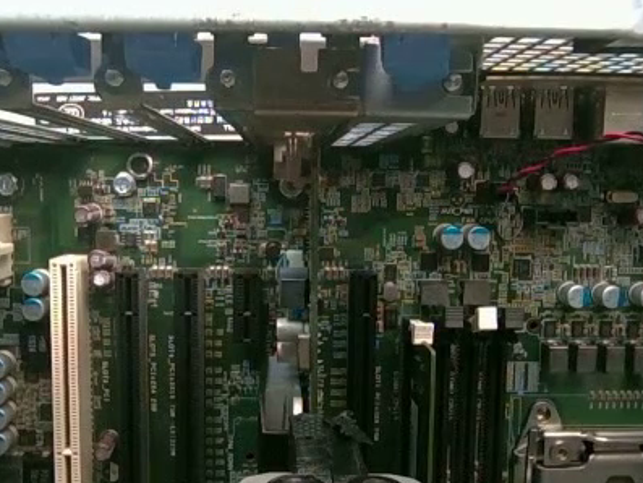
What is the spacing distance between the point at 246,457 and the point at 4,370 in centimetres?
9.2

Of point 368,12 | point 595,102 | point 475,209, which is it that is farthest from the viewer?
point 475,209

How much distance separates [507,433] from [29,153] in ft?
0.650

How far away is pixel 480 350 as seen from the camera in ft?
0.755

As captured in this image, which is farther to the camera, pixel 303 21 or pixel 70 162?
pixel 70 162

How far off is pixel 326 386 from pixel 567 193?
0.110 meters

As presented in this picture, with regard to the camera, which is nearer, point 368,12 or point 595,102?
point 368,12

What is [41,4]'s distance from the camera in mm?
72

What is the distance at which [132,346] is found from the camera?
22.5 cm

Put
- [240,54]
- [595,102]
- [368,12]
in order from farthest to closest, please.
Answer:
1. [595,102]
2. [240,54]
3. [368,12]

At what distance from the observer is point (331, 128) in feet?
0.474

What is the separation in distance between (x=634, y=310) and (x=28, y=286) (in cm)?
21.6

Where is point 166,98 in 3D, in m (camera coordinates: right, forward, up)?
(-0.029, 0.118, 0.027)

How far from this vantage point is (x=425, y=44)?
0.337 feet

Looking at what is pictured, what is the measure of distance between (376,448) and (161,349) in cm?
8.6

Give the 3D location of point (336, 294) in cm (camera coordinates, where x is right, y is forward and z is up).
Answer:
(0.5, 22.8, -1.9)

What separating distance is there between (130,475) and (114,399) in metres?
0.029

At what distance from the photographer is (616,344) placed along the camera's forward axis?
235mm

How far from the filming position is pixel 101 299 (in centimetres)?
22.2

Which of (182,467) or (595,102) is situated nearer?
(595,102)

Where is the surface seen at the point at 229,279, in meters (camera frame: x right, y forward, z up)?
(-0.033, 0.226, -0.013)

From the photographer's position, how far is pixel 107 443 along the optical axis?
22.4 centimetres

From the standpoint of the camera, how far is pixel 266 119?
0.123m
